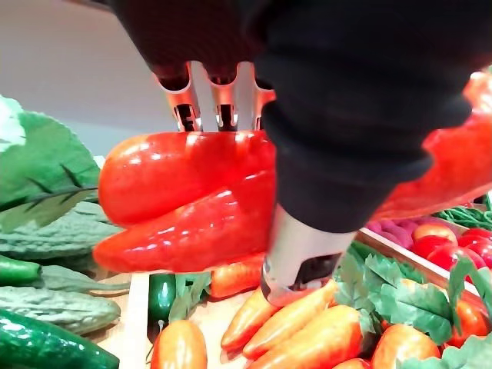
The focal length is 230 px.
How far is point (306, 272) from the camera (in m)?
0.082
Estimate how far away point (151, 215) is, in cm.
8.9
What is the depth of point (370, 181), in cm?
5.6
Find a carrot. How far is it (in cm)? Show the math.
Location: (257, 310)
Edges: (236, 312), (255, 332)
Apparent size = √((255 − 236)² + (332 − 312)²) = 28 px
Physical size ≈ 2.8 cm
Depth = focal length × physical size ÷ apparent size = 230 × 2.8 ÷ 28 = 23.0 cm
